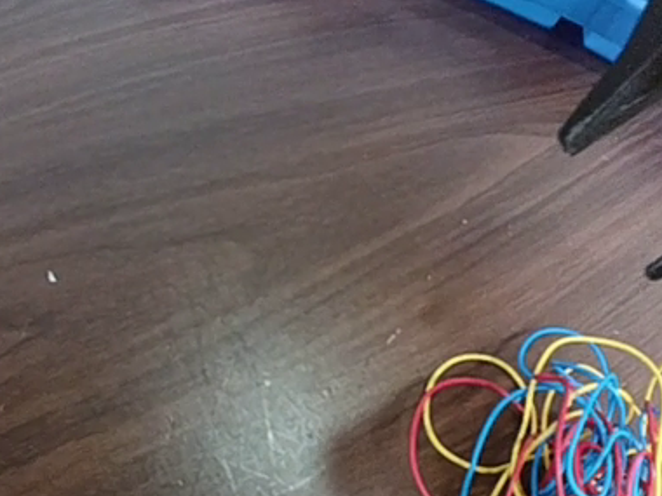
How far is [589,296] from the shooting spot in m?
0.25

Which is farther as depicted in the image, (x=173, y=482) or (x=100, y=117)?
(x=100, y=117)

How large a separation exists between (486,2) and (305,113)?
0.575 ft

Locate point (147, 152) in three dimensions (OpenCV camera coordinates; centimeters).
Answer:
(-7.7, -4.1, 23.6)

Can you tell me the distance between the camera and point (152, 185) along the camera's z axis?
22.8 cm

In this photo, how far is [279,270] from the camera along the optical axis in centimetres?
22.2

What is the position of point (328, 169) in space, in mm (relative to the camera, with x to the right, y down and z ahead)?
(-1, -34, 252)

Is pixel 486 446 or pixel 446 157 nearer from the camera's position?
pixel 486 446

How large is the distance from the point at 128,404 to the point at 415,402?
0.10 metres

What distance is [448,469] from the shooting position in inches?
7.78

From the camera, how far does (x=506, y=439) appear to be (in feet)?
0.68

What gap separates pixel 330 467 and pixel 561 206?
0.17 m

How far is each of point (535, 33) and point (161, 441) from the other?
326 millimetres

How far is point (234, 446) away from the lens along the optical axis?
0.607 feet

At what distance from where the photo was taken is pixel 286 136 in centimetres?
25.6

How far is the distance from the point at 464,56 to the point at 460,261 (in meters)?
0.14

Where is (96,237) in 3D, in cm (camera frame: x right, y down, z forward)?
(-8.9, -0.4, 21.1)

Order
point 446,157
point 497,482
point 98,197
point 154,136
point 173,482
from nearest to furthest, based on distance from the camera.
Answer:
1. point 173,482
2. point 497,482
3. point 98,197
4. point 154,136
5. point 446,157

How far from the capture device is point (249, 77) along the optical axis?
0.27 metres

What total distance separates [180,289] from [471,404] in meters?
0.12

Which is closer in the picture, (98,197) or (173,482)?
(173,482)

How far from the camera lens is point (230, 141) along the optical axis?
248mm

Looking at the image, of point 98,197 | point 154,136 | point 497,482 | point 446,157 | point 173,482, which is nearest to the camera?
point 173,482
